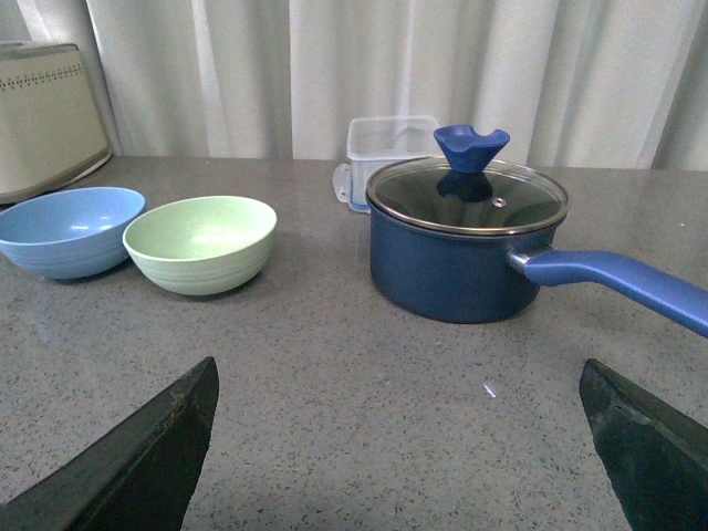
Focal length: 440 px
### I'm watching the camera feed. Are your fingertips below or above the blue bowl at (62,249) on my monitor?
The fingertips appear below the blue bowl at (62,249) in the picture.

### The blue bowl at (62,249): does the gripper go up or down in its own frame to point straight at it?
In the tool frame, the vertical direction toward the blue bowl at (62,249) is down.

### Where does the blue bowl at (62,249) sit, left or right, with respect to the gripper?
Left for the blue bowl at (62,249).

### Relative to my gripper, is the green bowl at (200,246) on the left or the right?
That's left.

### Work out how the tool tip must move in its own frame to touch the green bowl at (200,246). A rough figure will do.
It's 166 millimeters left, 133 millimeters down and 325 millimeters forward.

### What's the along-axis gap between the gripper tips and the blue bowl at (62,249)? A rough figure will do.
Looks like 253 millimeters.

